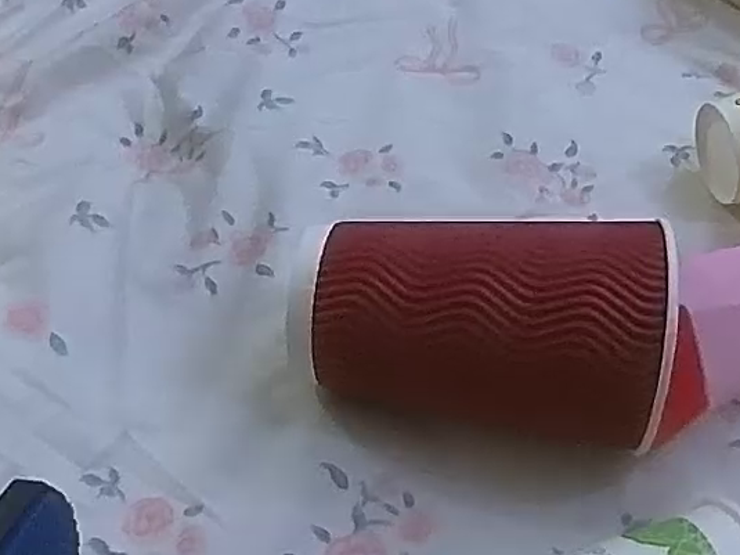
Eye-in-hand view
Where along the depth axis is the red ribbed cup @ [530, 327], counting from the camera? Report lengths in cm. 27.4cm
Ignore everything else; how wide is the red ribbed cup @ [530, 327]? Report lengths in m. 0.070m
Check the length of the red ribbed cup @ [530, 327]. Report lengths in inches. 5.1in
